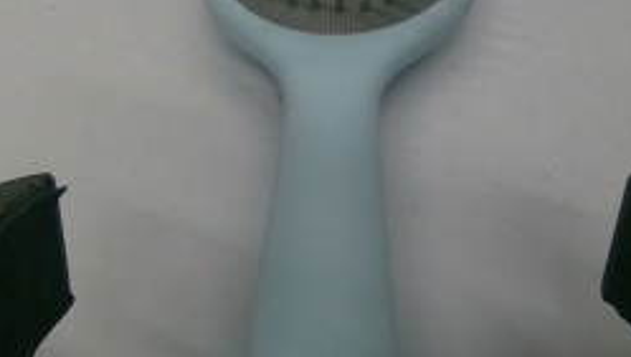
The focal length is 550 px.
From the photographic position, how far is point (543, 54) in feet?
0.485

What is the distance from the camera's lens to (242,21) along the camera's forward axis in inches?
5.04

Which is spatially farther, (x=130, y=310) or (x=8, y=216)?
(x=130, y=310)

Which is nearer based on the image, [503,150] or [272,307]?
[272,307]

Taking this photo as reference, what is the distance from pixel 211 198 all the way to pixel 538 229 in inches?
2.91

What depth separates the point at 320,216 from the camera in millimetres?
103

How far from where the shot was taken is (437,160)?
13.3cm

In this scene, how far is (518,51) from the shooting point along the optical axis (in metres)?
0.148

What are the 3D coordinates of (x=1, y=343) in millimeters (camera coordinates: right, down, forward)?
(-40, 21, 68)

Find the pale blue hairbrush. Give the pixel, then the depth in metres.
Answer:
[328, 254], 0.099 metres

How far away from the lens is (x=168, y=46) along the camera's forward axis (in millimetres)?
152

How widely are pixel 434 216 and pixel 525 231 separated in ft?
0.065

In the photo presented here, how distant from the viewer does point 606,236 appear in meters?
0.122

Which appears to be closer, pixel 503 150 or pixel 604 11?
pixel 503 150

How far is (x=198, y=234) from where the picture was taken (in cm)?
12.5

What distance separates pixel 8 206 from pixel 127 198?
56 mm

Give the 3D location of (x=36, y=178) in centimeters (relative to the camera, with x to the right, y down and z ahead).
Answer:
(-4.2, 0.0, 8.0)

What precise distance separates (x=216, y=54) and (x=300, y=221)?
6.8 centimetres
